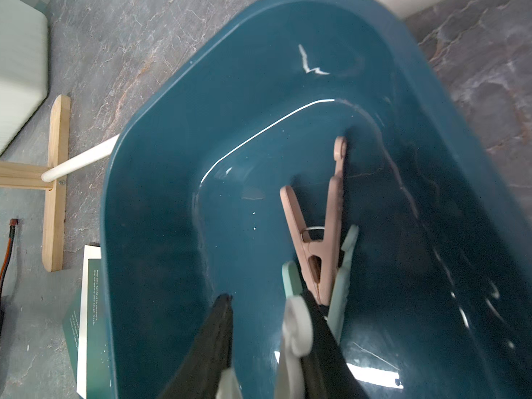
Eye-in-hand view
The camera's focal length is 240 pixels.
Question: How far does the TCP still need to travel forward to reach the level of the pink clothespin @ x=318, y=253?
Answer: 3.2 centimetres.

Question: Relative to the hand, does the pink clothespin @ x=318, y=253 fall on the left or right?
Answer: Right.

